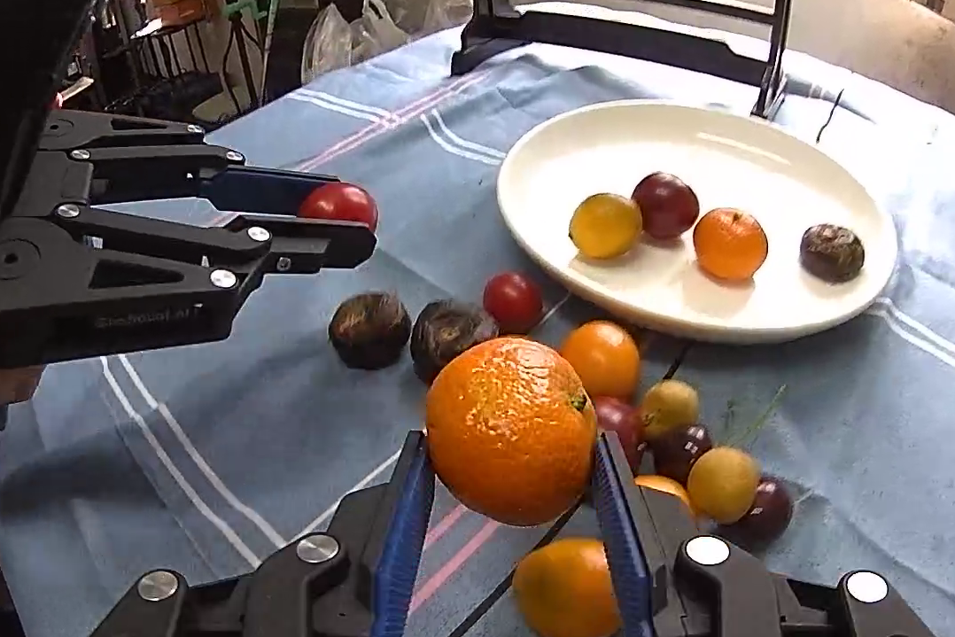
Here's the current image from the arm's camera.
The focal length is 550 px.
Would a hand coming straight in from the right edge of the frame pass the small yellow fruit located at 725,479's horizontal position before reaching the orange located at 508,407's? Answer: yes
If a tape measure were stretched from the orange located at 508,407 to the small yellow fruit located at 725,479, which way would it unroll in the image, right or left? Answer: right
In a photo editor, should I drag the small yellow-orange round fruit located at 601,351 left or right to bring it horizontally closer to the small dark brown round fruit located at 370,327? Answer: left
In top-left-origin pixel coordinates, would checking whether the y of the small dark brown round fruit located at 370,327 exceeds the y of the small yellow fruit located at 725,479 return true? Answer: no
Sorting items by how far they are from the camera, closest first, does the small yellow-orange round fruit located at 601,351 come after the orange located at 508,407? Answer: yes
